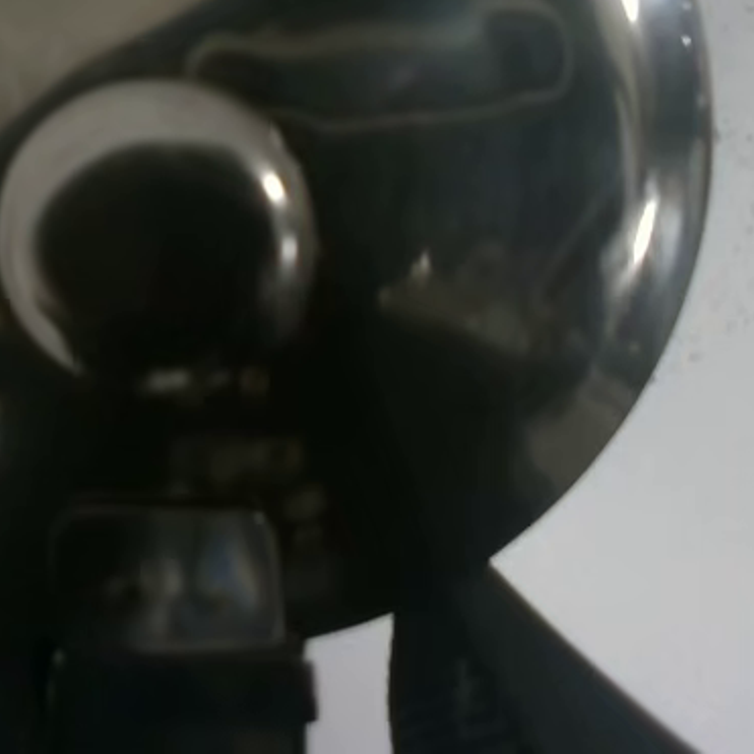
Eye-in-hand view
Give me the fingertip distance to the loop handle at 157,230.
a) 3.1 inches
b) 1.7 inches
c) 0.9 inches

b

